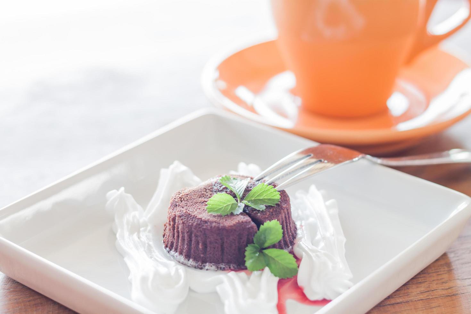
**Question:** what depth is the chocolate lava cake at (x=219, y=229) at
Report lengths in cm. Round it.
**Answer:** ~42 cm

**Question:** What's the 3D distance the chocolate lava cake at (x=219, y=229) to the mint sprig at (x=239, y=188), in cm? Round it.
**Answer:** ~3 cm

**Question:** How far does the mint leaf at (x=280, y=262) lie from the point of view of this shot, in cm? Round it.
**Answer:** ~41 cm

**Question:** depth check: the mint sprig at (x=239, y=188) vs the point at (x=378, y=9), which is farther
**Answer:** The point at (x=378, y=9)

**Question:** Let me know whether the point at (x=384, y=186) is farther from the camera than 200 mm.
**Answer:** Yes

